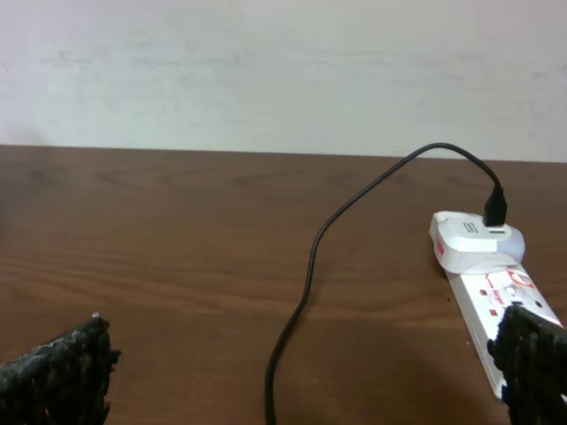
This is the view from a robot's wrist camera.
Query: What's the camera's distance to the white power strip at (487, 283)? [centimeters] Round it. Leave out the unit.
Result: 31
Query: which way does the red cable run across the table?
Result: The cable is black, not red, and it runs from the bottom edge up to the white device on the right.
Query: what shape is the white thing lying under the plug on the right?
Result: It's a long, narrow rectangular bar.
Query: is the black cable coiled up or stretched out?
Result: It's stretched out in a loose curve, not coiled.
